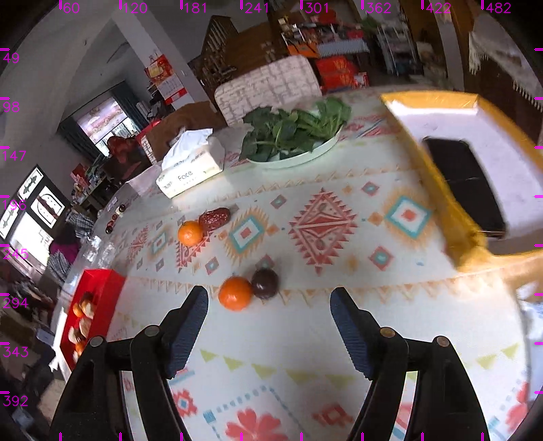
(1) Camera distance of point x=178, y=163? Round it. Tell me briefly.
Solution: It's about 38 cm away.
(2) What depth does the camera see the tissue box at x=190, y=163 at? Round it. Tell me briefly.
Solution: Around 36 cm.
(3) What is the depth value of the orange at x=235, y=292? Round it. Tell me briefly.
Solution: Estimated at 17 cm.
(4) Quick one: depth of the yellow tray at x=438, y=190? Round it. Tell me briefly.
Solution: Approximately 13 cm.
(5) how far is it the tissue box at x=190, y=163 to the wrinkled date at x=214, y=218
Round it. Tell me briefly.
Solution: About 17 cm apart.
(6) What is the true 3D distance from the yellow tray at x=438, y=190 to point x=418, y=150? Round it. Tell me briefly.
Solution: roughly 5 cm
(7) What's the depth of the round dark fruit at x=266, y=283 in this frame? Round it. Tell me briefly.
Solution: Looks like 17 cm.
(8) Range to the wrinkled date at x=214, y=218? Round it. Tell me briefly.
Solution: It's roughly 27 cm from the lens.
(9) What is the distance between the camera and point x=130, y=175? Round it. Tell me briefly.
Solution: Close to 285 cm.
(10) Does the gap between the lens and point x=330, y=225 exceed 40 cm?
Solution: no
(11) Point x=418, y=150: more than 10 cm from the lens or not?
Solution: yes
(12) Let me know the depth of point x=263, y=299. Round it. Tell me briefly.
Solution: The camera is 19 cm from point x=263, y=299.
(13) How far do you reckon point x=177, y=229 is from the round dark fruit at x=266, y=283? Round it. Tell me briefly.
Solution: About 23 cm apart.
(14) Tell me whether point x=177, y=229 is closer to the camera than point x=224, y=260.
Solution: no
